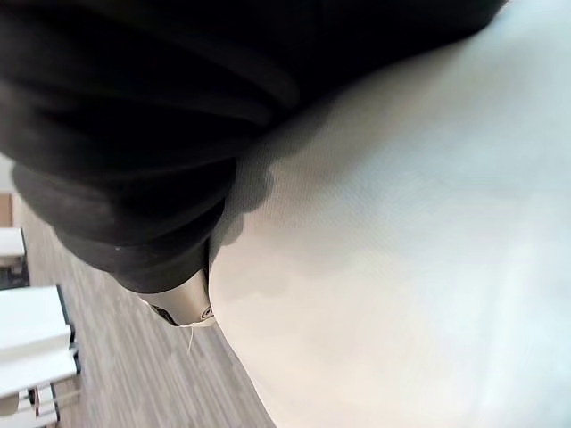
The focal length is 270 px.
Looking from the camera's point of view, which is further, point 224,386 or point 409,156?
point 224,386

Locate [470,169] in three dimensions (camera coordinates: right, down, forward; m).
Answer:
(0.054, -0.016, 0.076)

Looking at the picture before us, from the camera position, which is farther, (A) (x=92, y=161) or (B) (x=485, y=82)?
(B) (x=485, y=82)

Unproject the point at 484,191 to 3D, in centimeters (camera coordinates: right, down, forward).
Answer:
(5.9, -1.0, 7.7)

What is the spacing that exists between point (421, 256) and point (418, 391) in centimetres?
4.6

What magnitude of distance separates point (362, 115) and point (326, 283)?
0.053 m

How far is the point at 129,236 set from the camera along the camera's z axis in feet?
0.199

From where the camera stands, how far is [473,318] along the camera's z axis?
0.082 m

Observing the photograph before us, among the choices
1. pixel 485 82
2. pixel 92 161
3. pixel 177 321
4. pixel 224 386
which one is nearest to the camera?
pixel 92 161

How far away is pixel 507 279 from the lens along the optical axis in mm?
80

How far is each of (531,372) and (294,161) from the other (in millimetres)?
94

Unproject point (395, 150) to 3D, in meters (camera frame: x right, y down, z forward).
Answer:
(0.034, -0.022, 0.078)

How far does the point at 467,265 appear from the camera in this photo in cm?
8.1

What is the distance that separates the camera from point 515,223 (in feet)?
0.253

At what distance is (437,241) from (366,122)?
42mm

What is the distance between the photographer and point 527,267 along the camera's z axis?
0.256 feet

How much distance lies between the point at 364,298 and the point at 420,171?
4.3cm

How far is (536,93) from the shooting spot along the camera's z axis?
67mm

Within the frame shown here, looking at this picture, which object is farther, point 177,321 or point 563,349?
point 177,321

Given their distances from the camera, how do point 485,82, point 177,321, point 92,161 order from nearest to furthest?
point 92,161, point 485,82, point 177,321

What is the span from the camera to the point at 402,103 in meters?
0.074

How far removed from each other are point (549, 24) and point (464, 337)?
8.7 cm

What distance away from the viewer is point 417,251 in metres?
0.082
